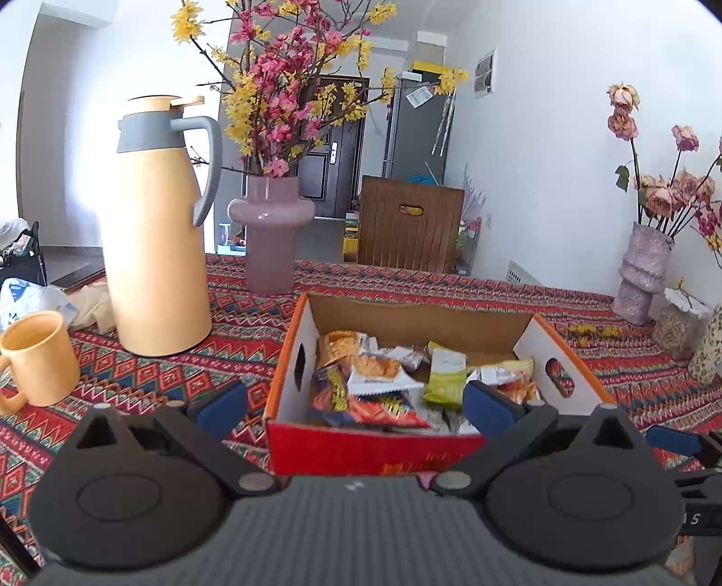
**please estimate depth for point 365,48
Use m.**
approx. 0.343 meters

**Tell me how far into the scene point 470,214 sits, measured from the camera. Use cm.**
approx. 225.1 centimeters

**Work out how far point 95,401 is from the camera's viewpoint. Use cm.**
approx. 27.5 centimeters

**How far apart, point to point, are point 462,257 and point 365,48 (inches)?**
approx. 79.5 inches

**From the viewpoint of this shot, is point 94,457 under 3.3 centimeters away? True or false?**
false

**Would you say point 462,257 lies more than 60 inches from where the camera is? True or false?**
true

